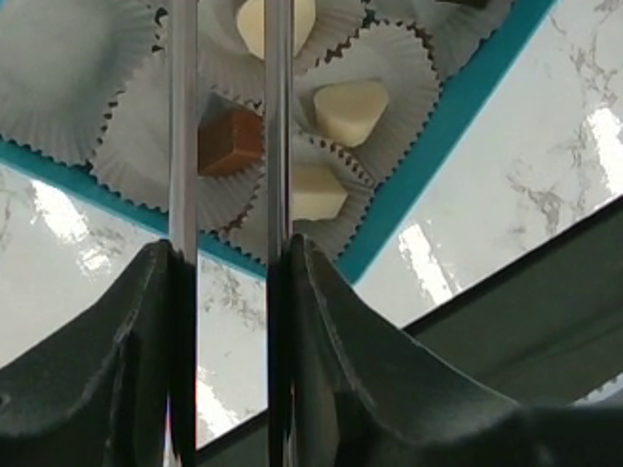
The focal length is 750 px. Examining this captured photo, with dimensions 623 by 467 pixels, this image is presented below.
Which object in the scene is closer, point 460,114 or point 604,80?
point 460,114

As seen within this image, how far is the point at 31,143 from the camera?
278 mm

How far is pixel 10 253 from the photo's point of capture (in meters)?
0.329

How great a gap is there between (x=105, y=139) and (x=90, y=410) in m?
0.235

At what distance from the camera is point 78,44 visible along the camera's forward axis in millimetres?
291

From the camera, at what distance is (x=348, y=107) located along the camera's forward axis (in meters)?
0.327

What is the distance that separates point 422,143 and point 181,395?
21.8 cm

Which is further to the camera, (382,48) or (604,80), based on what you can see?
(604,80)

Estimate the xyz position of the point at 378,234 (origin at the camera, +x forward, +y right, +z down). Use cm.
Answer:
(32.5, 2.8, 0.0)

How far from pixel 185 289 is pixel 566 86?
307 mm

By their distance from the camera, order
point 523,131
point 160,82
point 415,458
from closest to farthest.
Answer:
point 415,458
point 160,82
point 523,131

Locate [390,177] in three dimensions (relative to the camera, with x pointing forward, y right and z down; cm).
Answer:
(33.7, 3.5, -2.5)

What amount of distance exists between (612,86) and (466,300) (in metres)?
0.139

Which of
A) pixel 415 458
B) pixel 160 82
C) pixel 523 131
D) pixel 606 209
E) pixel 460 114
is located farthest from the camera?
pixel 606 209

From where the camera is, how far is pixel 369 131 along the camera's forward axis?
0.332 meters

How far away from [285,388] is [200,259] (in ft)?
0.783

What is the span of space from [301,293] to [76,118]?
0.694ft

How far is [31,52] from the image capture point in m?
0.288

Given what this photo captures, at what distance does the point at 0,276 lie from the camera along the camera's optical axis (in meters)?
0.333

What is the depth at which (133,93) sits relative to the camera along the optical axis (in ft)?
0.937

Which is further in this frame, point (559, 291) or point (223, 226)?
point (559, 291)

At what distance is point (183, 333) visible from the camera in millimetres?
133

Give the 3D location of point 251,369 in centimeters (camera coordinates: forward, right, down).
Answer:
(40.5, -3.3, 7.2)
